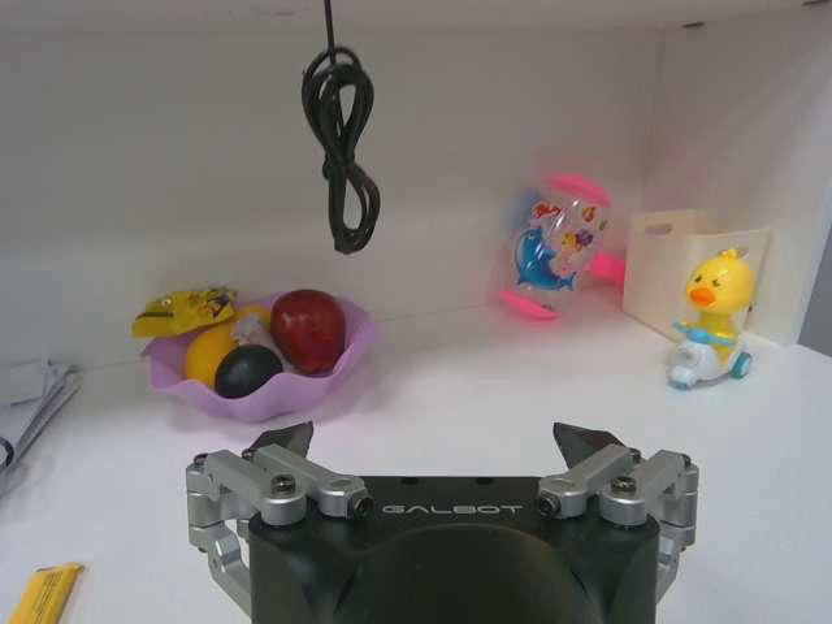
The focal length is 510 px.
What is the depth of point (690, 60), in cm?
59.2
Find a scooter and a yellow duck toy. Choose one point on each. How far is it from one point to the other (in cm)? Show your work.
Scooter: at (694, 360), depth ≈ 46.3 cm
Yellow duck toy: at (720, 285), depth ≈ 44.6 cm
Difference across the image ≈ 7.0 cm
Depth difference = 46.3 - 44.6 = 1.7 cm
Total distance = √(difference across the image² + depth difference²) = √(7.0² + 1.7²) = 7.2 cm
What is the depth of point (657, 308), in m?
0.586
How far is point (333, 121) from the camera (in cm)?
29.1
